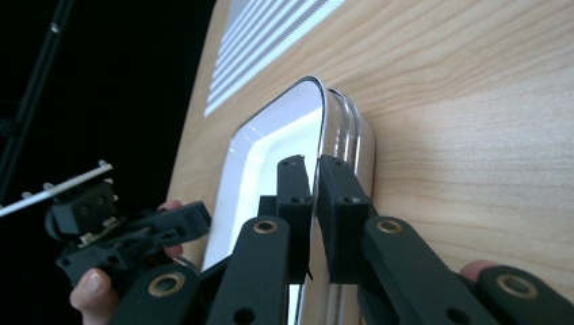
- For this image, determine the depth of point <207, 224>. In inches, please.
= 9.0
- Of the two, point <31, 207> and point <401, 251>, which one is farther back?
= point <31, 207>
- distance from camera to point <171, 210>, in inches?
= 9.5
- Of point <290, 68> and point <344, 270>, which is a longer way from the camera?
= point <290, 68>
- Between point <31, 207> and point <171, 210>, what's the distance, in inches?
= 5.4
